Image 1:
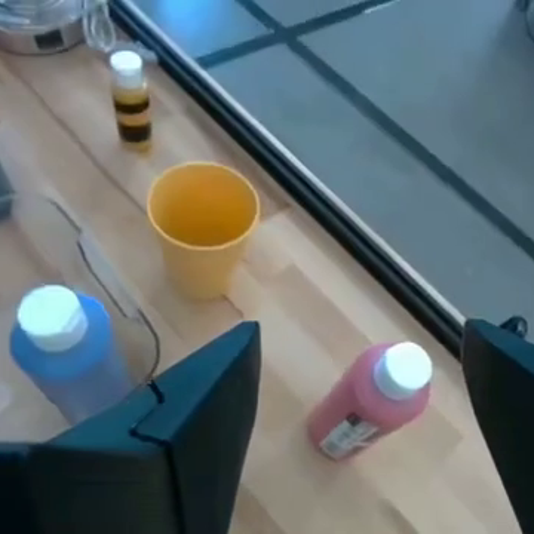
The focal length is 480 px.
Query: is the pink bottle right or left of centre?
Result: Right.
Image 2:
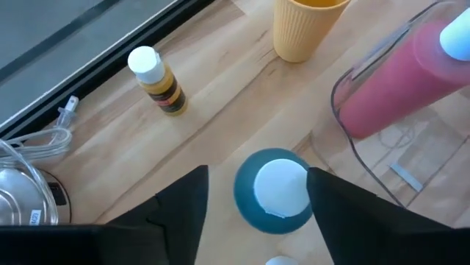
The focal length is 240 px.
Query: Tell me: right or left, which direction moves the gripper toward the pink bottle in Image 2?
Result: Right.
